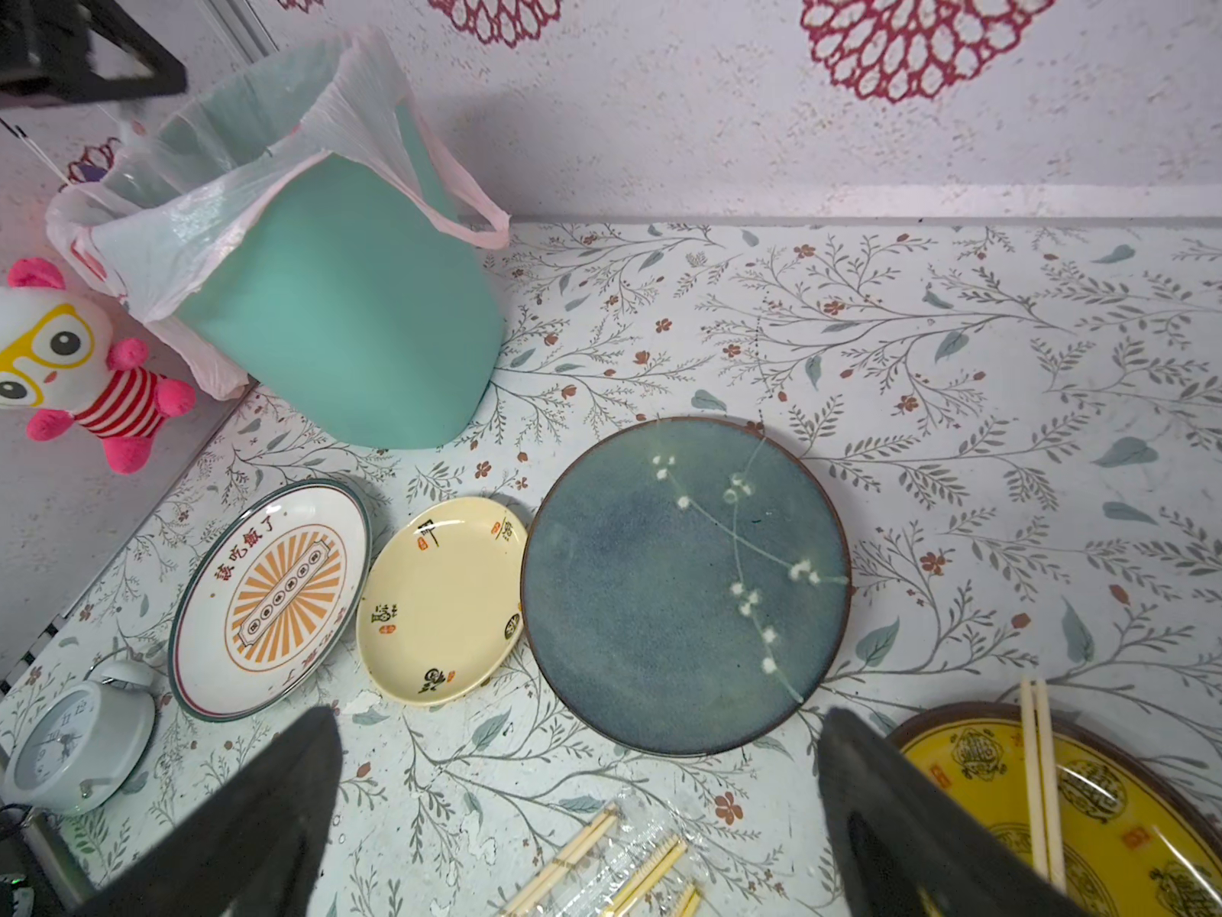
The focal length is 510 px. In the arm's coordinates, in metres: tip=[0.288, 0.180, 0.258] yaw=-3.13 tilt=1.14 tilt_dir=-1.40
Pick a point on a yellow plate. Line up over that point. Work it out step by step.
Yellow plate: pixel (1121, 825)
Going straight down, the gripper lands at: (732, 827)
Offset right in the picture ≈ 0.173 m
Offset up in the picture ≈ -0.001 m
Picture right, in the arm's axes = (cos(yaw), sin(yaw)) = (cos(-3.13), sin(-3.13)) = (-1.000, -0.012)
Picture up, in the arm's axes = (-sin(yaw), cos(yaw)) = (0.012, -1.000)
Move = offset right × picture right + offset up × picture up = 0.173 × (-1.000, -0.012) + (-0.001) × (0.012, -1.000) = (-0.173, -0.001) m
Goal = tip + move = (0.288, 0.180) + (-0.173, -0.001) = (0.115, 0.179) m
Length of the move = √((-0.173)² + (-0.001)²) = 0.173 m
Lined up to begin with (within 0.02 m)? 0.173 ≥ 0.02, so no
